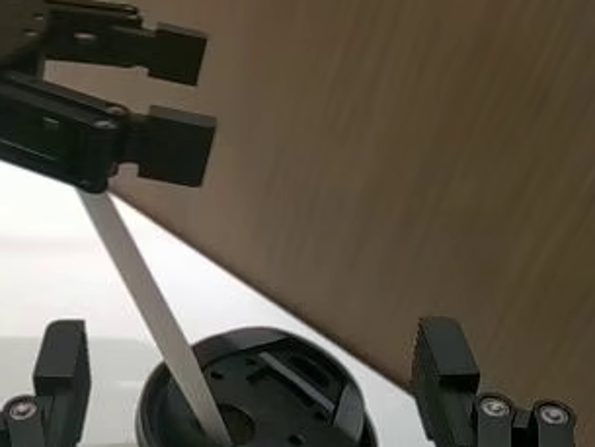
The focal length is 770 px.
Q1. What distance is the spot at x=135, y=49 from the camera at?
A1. 26.6 centimeters

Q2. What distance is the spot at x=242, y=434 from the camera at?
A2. 26.5 centimeters

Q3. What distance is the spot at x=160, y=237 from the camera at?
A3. 55.0 centimeters

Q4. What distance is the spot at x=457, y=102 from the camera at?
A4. 41.8 centimeters

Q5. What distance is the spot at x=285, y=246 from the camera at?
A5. 50.4 centimeters

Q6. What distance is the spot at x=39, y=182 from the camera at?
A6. 56.5 centimeters

